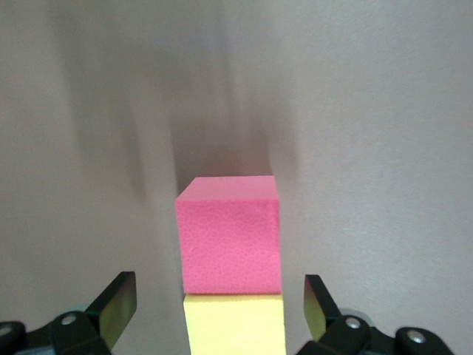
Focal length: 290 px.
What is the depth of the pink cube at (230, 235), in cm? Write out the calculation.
Actual span ~ 5.7 cm
Edge pixels: (180, 237), (278, 234)
Span in pixels = sqrt((278 - 180)**2 + (237 - 234)**2) = 98 px
Distance from the camera = focal length * actual span / span in pixels = 290 * 5.7 / 98 = 16.9 cm
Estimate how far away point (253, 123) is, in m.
0.202
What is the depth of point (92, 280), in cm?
25.6
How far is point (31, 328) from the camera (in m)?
0.281
